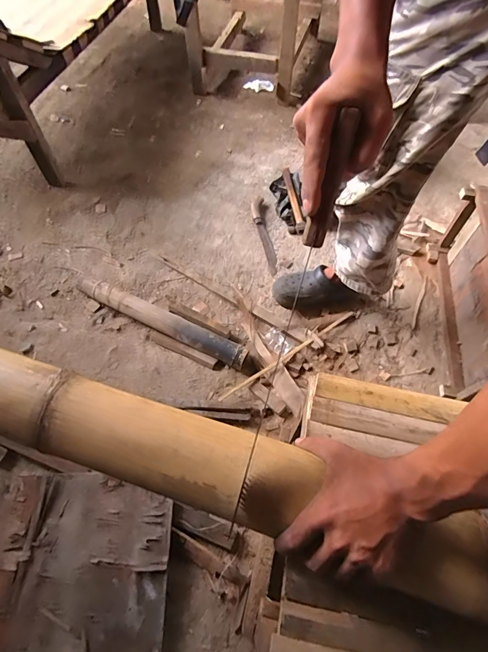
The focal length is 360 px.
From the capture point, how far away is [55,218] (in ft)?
4.20

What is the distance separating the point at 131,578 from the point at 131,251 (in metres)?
0.91

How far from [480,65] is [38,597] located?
3.626 feet

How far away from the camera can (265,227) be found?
127.3cm

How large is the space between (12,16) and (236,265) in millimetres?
1265

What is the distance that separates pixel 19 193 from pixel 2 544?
1169 millimetres

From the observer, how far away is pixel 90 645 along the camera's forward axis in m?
0.67

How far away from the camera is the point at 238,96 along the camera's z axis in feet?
5.52

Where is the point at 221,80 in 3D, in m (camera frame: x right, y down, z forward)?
(-0.109, -1.215, 1.741)

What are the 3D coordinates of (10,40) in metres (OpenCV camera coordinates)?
(-0.673, -0.824, 1.013)

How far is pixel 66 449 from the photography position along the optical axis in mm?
399

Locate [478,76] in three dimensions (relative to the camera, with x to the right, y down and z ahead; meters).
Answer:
(0.283, -0.301, 0.425)

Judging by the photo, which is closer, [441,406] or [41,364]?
[41,364]

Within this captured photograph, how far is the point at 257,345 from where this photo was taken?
3.355 feet

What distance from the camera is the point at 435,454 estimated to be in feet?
0.84

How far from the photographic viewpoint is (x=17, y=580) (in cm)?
71.8

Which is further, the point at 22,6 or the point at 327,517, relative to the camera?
the point at 22,6

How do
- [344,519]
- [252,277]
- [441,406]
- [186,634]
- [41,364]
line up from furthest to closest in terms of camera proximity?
[252,277] → [186,634] → [441,406] → [41,364] → [344,519]

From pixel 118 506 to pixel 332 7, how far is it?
2773mm

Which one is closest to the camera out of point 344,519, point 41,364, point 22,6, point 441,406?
point 344,519

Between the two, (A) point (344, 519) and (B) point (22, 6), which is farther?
(B) point (22, 6)

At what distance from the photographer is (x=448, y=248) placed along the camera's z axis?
1.15m

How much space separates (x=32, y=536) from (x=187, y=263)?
0.81 m
